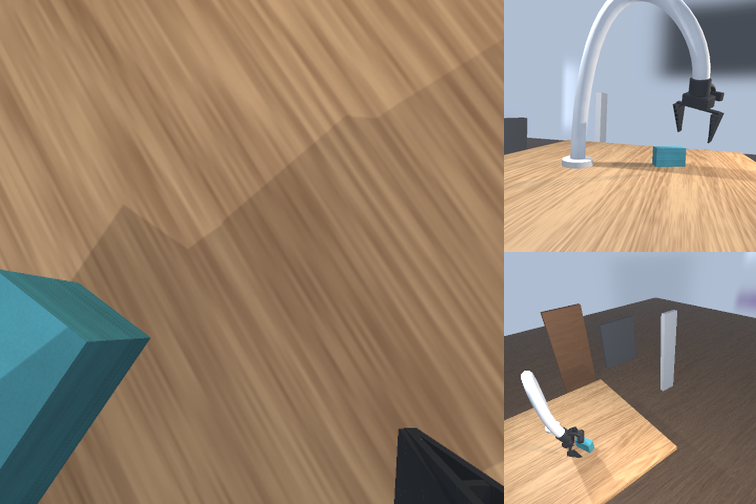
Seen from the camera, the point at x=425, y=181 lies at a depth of 20.5 centimeters.
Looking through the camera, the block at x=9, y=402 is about 15.6 centimeters away.
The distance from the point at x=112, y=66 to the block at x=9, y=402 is 14.3 centimeters.
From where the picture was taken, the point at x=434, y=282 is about 20.0 centimeters away.
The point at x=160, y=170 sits 22.1 centimeters from the camera.
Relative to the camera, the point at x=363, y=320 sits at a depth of 20.2 centimeters.
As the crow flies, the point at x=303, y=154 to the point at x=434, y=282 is 6.7 centimeters.
